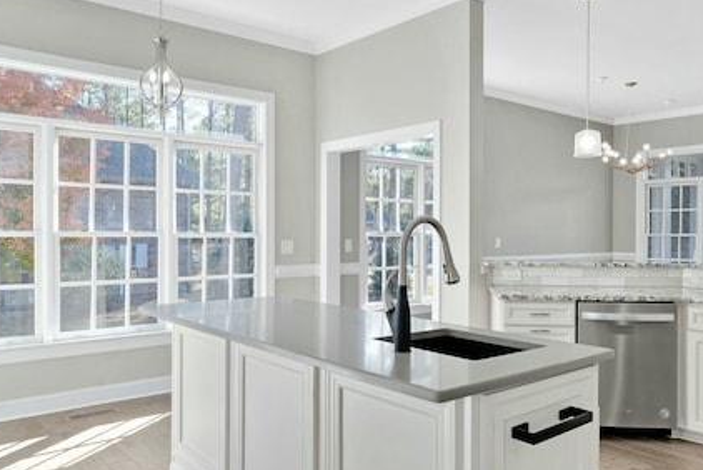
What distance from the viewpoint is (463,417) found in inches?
61.7

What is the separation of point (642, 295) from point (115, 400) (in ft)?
12.4

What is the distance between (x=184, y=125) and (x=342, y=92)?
4.42 ft

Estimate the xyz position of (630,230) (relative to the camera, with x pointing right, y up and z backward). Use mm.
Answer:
(3972, 58, -8239)

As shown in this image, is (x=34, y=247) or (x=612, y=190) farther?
(x=612, y=190)

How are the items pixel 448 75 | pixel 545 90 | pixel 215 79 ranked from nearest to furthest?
1. pixel 448 75
2. pixel 215 79
3. pixel 545 90

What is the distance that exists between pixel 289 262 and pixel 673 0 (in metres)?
3.70

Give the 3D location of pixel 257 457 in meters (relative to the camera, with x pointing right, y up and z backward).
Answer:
(-0.35, -0.85, -2.35)

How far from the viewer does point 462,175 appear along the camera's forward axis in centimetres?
403

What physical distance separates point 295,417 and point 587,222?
701 cm

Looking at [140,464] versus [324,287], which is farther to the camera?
[324,287]

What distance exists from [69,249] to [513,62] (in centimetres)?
428

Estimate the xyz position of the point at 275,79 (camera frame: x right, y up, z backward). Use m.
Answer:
(-0.65, 1.37, -5.35)

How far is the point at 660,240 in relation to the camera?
7986 mm

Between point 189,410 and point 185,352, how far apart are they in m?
0.27

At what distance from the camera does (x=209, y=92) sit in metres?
4.98

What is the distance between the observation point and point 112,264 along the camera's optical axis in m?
4.66

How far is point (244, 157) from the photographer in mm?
5301

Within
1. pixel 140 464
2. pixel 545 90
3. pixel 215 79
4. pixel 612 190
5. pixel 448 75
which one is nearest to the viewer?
pixel 140 464

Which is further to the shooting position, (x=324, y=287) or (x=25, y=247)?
(x=324, y=287)

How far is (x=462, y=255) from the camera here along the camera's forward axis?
404cm

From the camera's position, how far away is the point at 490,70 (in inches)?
246

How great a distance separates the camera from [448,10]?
4169 millimetres
